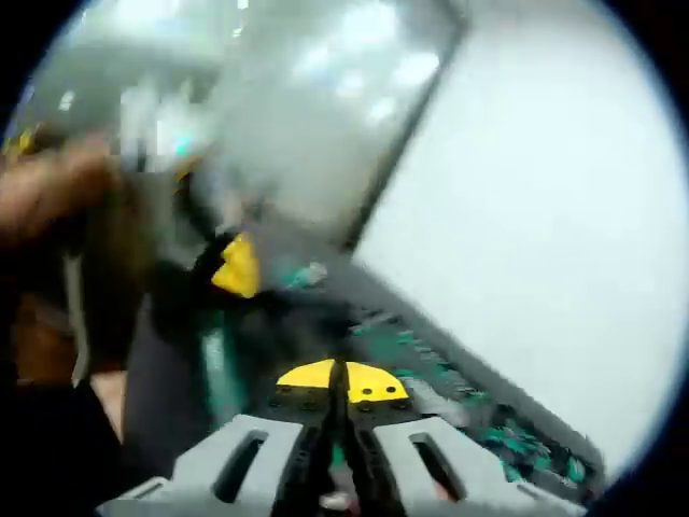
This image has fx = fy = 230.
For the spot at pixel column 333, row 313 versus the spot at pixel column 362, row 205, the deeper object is the spot at pixel column 362, row 205.
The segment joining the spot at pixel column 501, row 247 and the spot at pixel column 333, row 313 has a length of 19.2 inches.
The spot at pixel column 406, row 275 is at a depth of 29.7 inches.
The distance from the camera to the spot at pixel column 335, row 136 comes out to 30.3 inches.
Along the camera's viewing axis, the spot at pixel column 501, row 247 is 20.2 inches out.
